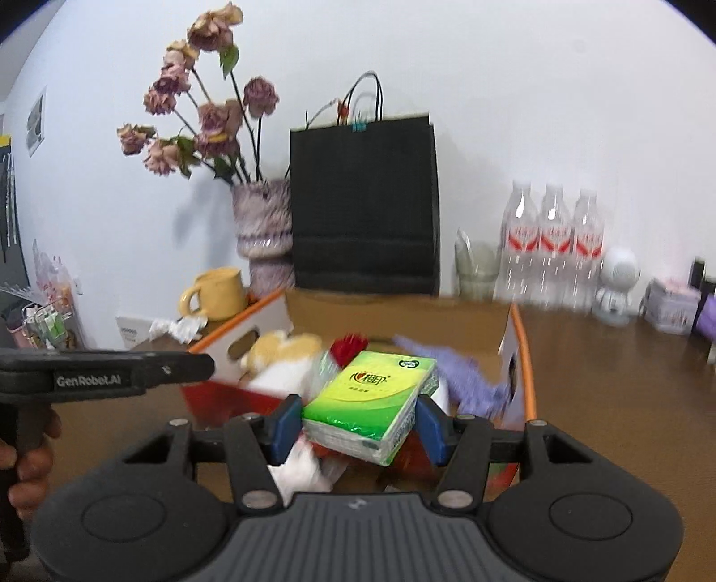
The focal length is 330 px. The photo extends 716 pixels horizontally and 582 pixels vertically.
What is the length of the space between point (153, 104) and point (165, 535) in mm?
704

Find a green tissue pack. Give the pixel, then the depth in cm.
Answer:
(369, 405), 13.6 cm

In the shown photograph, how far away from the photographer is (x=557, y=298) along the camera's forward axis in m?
0.539

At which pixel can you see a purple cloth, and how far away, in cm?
(466,376), 32.5 cm

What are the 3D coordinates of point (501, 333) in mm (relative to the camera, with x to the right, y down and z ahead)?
(183, 15, 402)

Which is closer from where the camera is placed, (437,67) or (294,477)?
(294,477)

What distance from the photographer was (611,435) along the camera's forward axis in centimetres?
25.3

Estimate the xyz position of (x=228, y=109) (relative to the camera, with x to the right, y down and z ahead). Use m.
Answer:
(-0.215, -0.348, 0.432)

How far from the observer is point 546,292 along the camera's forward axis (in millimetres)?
540

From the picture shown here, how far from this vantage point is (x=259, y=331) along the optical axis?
43.9cm

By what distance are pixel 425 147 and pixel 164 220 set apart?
77.9cm

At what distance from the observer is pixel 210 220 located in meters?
0.771

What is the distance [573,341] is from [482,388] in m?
0.252

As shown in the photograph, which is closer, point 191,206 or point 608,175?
point 608,175

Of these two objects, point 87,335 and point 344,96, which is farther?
point 87,335

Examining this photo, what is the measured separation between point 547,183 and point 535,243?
0.111 metres

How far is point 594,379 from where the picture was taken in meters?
0.341

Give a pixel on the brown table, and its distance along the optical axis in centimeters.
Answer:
(627,403), 28.8 centimeters

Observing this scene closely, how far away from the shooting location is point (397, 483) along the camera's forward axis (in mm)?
247

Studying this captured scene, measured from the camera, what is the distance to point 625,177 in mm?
423
